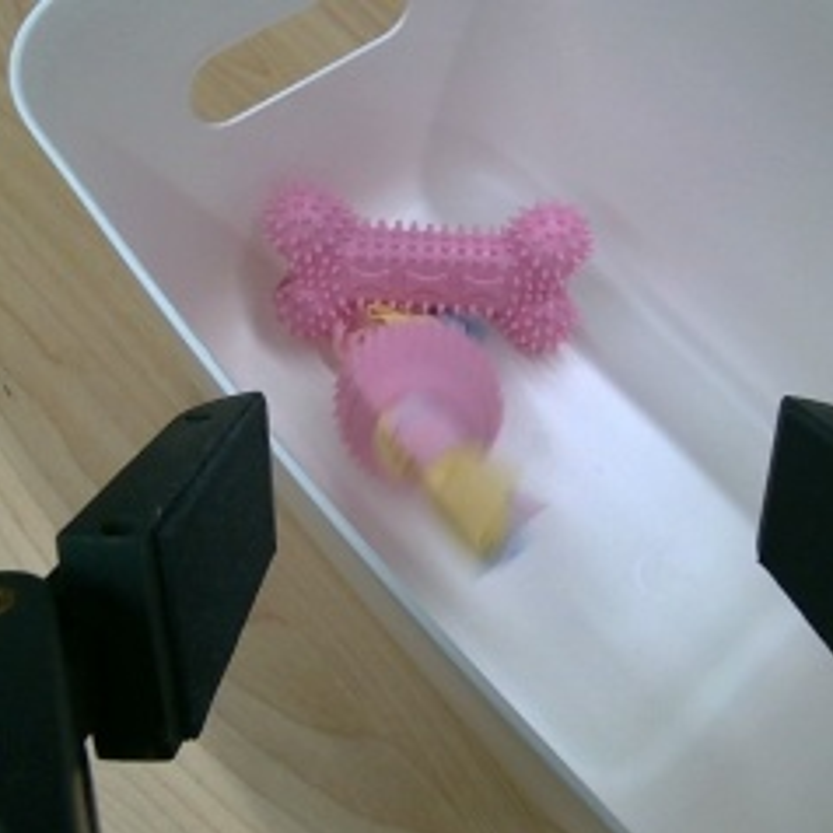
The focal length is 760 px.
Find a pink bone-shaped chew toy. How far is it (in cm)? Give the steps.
Pixel: (428, 271)
Opposite edges: (289, 261), (569, 279)
Size in pixels = √((569 − 289)² + (279 − 261)²) = 281 px
Actual size ≈ 10.0 cm
Distance = focal length × actual size ÷ size in pixels = 760 × 10.0 ÷ 281 = 27.0 cm
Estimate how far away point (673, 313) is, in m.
0.306
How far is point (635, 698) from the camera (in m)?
0.257
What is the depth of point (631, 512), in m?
0.282
